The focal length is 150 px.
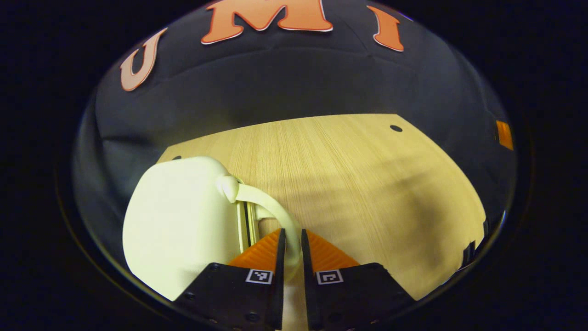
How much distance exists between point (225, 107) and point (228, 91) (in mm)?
48

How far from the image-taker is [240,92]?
28.5 cm

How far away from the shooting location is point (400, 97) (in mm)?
327

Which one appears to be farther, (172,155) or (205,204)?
(172,155)

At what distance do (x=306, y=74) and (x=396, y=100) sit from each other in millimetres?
311

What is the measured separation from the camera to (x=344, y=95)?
0.329 m

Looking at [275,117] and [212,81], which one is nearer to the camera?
[212,81]

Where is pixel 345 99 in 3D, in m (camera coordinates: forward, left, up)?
(0.340, -0.143, 0.211)

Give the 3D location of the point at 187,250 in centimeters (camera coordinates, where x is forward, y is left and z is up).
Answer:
(9.0, 9.9, -8.7)

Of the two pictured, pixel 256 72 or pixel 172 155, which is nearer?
pixel 256 72

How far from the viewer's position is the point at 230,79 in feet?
0.815

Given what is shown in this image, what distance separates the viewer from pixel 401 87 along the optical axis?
0.293 m

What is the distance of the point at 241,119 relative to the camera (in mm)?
354

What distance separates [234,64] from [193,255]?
1.207 ft

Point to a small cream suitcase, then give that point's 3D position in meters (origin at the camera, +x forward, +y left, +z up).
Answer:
(179, 230), at (0.101, 0.112, -0.069)

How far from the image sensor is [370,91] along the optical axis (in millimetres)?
315

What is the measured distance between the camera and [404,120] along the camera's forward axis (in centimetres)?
39.3

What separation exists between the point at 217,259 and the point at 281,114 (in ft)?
1.215

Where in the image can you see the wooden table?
(358, 184)
